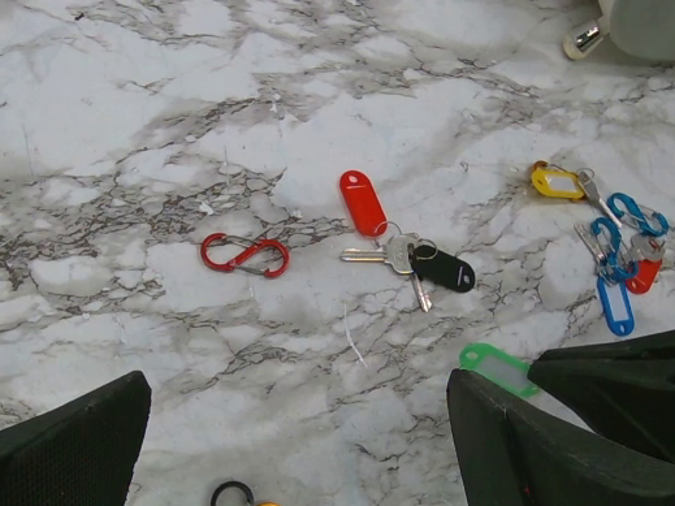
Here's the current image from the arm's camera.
Q: In pixel coordinates where y counts downward from the top row, which of the red tag at pixel 358,189 or the black tag at pixel 444,269 has the smaller y value?
A: The red tag
Q: Reading this image like a line of Arabic text, which would you reach first, the blue tag at pixel 614,299 or the black tag at pixel 444,269?
A: The blue tag
Q: If the red tag at pixel 358,189 and the key tag at pixel 550,181 were accidentally swapped, on which side of the red tag at pixel 358,189 would the key tag at pixel 550,181 then be, right or left?
A: Left
Q: Which direction, right or left in the image, do you nudge the blue tag at pixel 614,299 to move it farther from the black tag at pixel 444,269?
A: Right
Q: After a 180-degree roll of the camera about its lens axis, is the key tag at pixel 550,181 pictured to the right or left of the red tag at pixel 358,189?
A: Left
